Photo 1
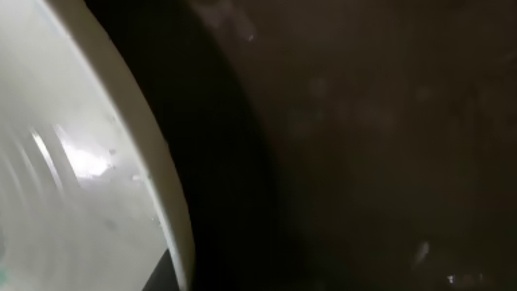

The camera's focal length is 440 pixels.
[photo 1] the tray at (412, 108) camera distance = 2.9 inches
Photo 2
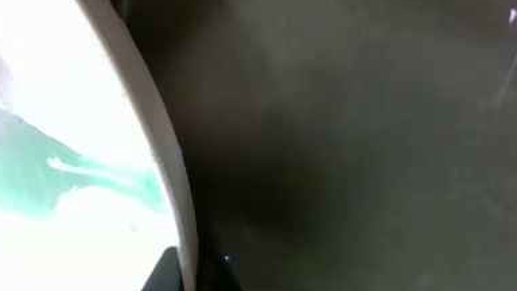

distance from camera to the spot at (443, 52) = 2.8 inches
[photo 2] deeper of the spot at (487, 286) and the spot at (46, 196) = the spot at (46, 196)
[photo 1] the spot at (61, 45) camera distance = 3.3 inches
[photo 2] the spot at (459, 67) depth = 2.8 inches
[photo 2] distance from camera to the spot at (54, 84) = 3.7 inches
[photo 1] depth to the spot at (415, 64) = 2.8 inches
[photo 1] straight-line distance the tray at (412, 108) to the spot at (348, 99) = 0.4 inches
